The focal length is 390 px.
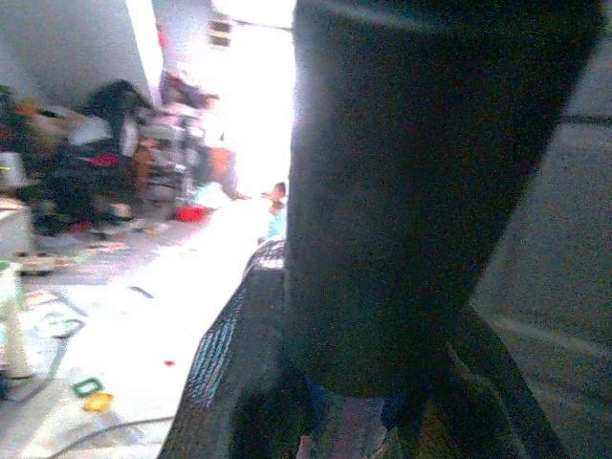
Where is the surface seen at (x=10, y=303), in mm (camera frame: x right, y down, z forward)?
(-932, 251, 1213)

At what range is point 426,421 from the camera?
0.200 ft

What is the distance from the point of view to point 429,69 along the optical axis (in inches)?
2.08

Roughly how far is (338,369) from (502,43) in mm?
50

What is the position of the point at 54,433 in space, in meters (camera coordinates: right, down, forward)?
(-0.724, 0.602, 1.111)

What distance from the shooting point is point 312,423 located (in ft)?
0.214

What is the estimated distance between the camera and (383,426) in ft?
0.216

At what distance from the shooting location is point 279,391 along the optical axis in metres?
0.058

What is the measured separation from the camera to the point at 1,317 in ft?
3.992

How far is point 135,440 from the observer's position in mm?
1109

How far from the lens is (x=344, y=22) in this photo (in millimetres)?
54

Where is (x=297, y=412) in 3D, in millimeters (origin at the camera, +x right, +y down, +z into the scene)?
(-2, 30, 60)

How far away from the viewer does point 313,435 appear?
0.222 ft

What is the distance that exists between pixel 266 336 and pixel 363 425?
23 millimetres
